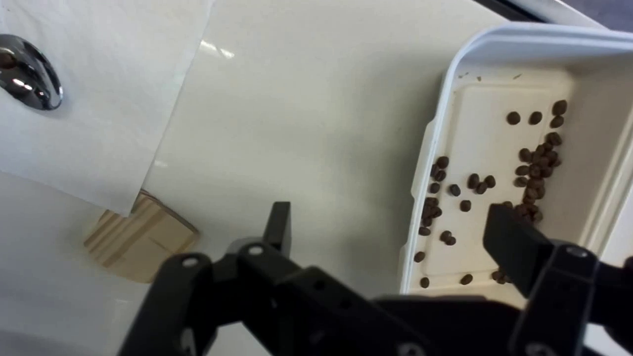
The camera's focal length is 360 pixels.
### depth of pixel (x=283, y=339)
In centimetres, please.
9.9 cm.

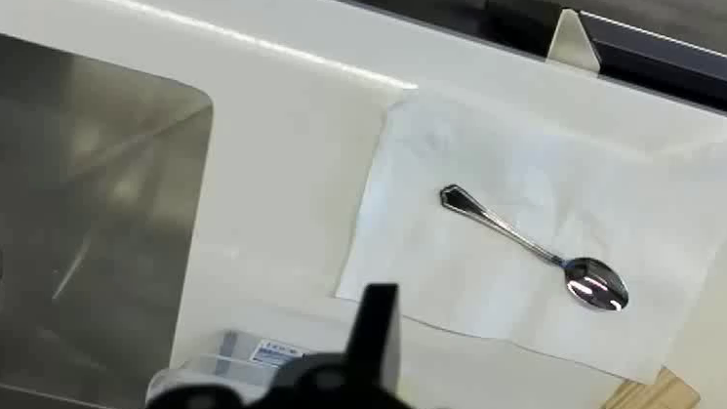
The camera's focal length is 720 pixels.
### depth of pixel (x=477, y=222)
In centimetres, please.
54.9 cm.

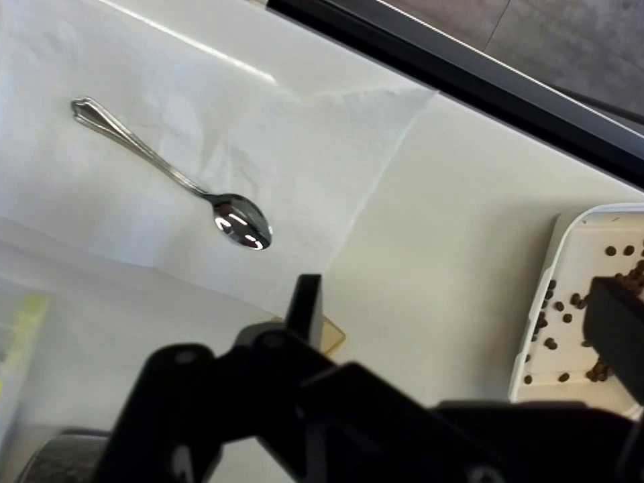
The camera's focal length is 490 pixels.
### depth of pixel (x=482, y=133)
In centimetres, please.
39.0 cm.

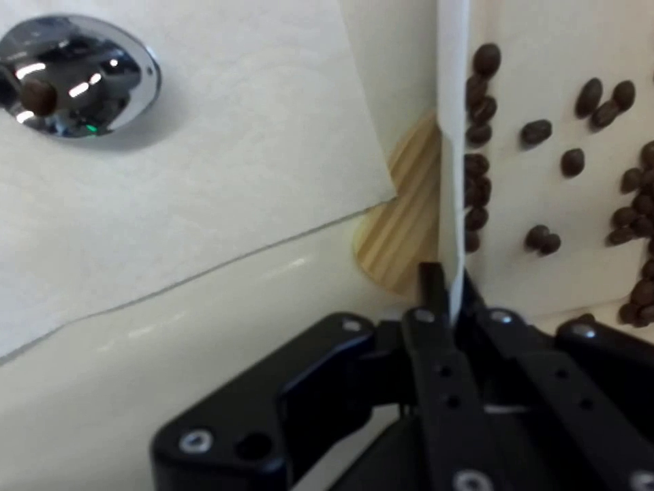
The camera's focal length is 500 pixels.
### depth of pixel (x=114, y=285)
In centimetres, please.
19.0 cm.

